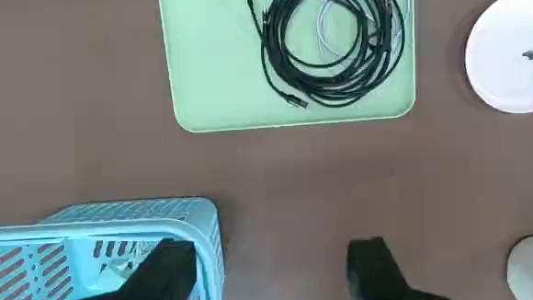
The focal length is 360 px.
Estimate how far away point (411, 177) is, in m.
0.588
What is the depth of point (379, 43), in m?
0.529
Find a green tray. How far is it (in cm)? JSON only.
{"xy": [203, 46], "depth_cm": 54.7}
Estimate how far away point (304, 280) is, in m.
0.624
